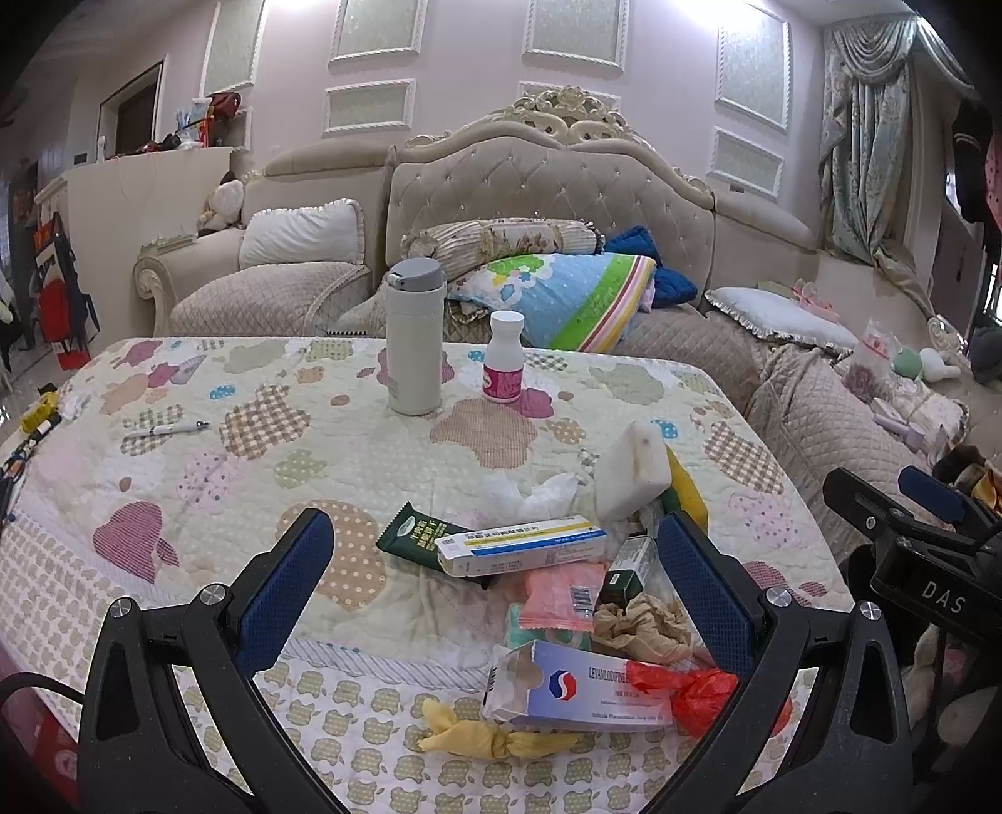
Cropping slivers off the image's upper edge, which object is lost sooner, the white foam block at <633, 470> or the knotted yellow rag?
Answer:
the white foam block
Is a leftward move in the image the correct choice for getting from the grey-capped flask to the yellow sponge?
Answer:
no
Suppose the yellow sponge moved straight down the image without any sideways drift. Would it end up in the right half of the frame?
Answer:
yes
